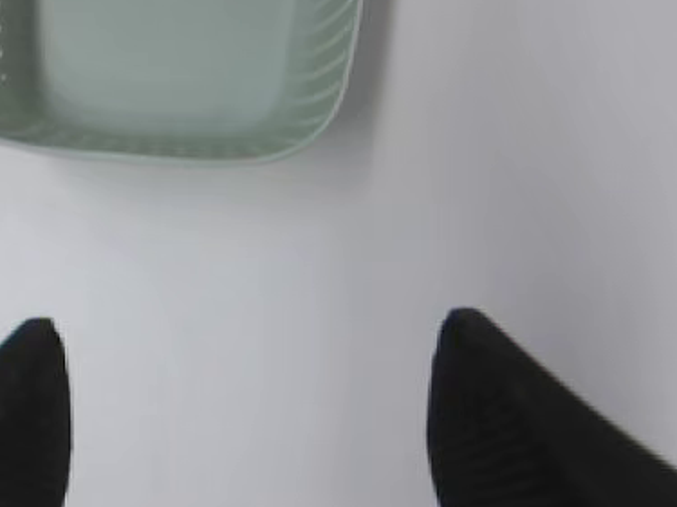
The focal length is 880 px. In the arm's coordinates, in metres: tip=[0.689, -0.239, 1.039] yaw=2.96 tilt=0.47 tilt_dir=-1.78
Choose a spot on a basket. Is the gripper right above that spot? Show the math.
Basket: pixel (320, 71)
Where the gripper would land: (231, 287)
Gap right in the picture ≈ 0.034 m
Gap up in the picture ≈ 0.085 m
Picture right, in the arm's axes = (cos(yaw), sin(yaw)) = (cos(2.96), sin(2.96)) = (-0.984, 0.181)
Picture up, in the arm's axes = (-sin(yaw), cos(yaw)) = (-0.181, -0.984)
Move = gap right × picture right + gap up × picture up = 0.034 × (-0.984, 0.181) + 0.085 × (-0.181, -0.984) = (-0.049, -0.077) m
Target = tip + move = (0.689, -0.239) + (-0.049, -0.077) = (0.640, -0.316) m
Length of the move = √((-0.049)² + (-0.077)²) = 0.091 m
Lined up (within 0.02 m)? 0.091 ≥ 0.02, so no
